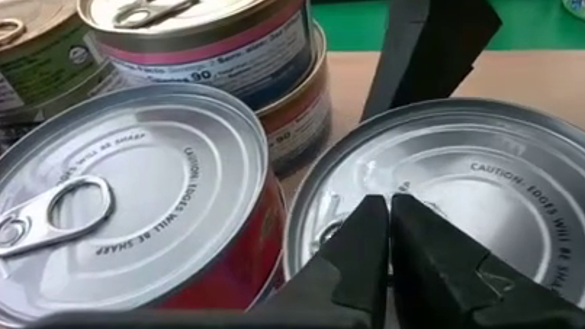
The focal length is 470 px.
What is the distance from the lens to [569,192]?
0.357 feet

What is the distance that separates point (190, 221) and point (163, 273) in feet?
0.050

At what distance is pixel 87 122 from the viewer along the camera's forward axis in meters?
0.168

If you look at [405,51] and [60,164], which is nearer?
[405,51]

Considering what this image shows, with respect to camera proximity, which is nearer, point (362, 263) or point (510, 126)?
point (362, 263)

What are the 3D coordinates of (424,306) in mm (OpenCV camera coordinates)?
(21, 23, 75)

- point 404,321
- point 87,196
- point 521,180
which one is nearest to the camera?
point 404,321

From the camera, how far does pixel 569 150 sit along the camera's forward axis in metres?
0.115

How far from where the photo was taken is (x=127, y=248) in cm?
13.3

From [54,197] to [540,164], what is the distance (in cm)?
13.7

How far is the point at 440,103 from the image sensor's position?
0.434 ft

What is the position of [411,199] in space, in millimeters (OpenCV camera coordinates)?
(26, 7, 99)

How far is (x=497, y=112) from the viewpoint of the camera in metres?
0.127

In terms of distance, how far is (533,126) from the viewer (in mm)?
121

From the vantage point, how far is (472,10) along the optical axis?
130 millimetres

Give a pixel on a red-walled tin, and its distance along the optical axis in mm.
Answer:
[111,228], 138 mm

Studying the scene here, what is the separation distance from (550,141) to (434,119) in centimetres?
3.2

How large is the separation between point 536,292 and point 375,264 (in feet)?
0.075
